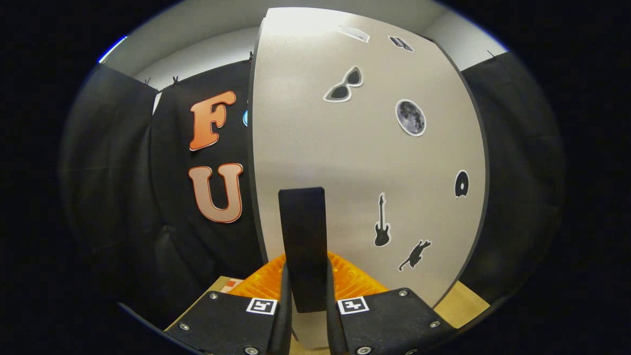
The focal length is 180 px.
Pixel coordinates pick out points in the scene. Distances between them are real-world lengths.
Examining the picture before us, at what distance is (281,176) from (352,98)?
0.374ft

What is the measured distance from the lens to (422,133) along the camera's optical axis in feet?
0.55

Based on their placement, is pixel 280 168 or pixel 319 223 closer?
pixel 319 223

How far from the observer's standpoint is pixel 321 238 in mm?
120

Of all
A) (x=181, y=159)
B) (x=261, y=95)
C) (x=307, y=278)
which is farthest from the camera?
(x=181, y=159)

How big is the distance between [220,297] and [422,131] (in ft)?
0.80

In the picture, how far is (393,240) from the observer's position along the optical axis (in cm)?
17.3

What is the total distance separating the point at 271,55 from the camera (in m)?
0.15

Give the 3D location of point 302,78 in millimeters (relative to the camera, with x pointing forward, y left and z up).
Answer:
(153, 12, 116)

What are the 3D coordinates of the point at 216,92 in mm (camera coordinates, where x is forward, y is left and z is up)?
(693, 502, 505)

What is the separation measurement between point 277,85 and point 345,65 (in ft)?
0.27

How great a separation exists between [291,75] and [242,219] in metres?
0.70

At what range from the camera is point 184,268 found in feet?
2.17

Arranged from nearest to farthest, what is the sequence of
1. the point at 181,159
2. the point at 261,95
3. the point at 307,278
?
the point at 307,278
the point at 261,95
the point at 181,159

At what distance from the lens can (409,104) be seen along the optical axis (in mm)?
164

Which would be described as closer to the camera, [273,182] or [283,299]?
[283,299]

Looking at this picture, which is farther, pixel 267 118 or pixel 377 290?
pixel 267 118

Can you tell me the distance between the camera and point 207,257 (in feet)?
2.38

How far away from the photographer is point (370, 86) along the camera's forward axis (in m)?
0.16

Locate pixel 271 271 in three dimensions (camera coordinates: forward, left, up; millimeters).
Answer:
(106, 31, -77)

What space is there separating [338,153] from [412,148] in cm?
8.4

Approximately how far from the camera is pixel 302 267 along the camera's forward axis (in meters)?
0.12
